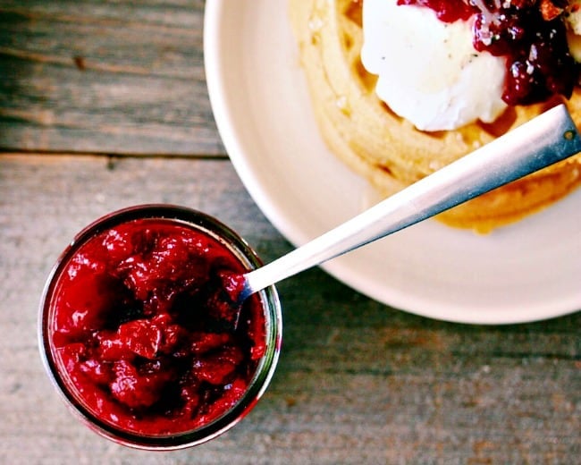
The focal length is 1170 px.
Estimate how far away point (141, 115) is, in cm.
41.3
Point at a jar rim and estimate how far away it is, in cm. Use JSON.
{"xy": [263, 297], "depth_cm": 36.2}
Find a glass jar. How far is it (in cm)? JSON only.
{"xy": [156, 328], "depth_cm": 34.7}
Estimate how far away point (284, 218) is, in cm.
38.1
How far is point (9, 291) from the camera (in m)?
0.409
